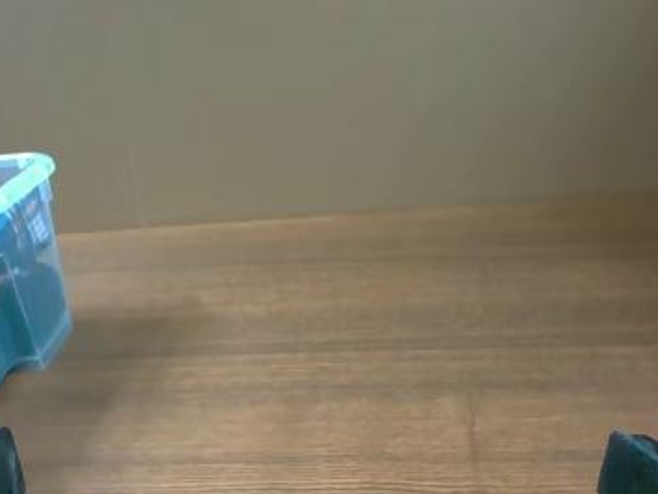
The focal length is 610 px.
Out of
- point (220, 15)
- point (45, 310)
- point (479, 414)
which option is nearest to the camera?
point (479, 414)

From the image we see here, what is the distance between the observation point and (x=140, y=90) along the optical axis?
0.58m

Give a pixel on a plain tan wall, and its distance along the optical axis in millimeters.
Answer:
[444, 56], 560 millimeters

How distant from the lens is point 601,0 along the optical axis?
533 mm

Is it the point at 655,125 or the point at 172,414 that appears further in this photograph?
the point at 655,125

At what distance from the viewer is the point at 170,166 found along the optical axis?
614 millimetres

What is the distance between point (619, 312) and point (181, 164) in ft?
1.38

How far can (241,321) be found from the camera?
0.47m

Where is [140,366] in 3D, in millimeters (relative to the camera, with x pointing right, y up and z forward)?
(-133, -84, 427)

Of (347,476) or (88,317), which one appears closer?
(347,476)

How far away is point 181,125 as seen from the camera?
595mm

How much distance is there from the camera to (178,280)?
21.06 inches

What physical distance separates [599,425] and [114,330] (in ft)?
1.14

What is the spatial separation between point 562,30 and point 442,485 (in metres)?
0.42

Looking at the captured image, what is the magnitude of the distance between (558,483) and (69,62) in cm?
53.5

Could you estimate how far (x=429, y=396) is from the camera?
0.38 m

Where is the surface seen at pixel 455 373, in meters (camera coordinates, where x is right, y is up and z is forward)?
(0.082, -0.082, 0.392)

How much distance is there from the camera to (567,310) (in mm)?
443
